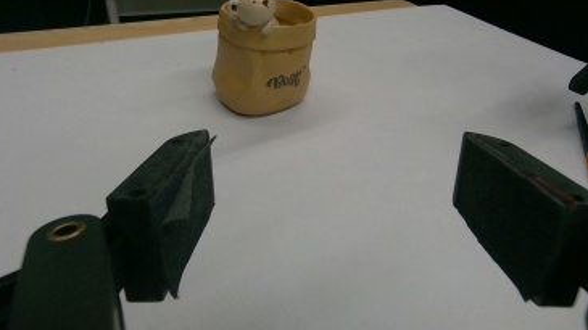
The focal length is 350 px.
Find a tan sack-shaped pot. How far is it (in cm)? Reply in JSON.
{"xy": [260, 73], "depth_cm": 27.1}
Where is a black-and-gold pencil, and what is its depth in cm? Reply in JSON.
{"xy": [585, 132], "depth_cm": 33.5}
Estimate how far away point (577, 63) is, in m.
0.51
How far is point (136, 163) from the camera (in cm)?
23.5
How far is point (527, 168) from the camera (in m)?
0.08
